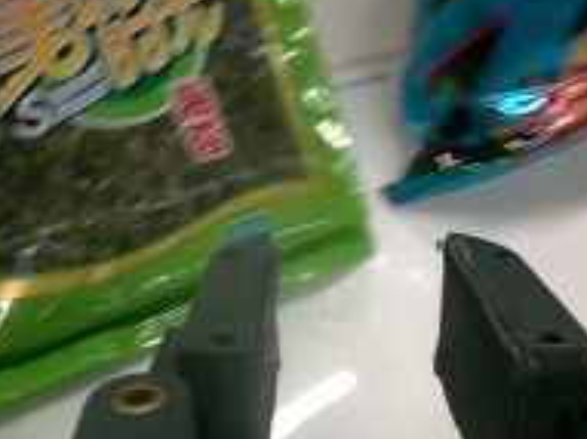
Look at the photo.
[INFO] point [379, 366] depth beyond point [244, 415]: 10 cm
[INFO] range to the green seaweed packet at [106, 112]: 15 cm
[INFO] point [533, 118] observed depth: 19 cm
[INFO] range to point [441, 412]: 17 cm
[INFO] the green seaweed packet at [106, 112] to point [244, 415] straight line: 10 cm
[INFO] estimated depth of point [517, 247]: 21 cm
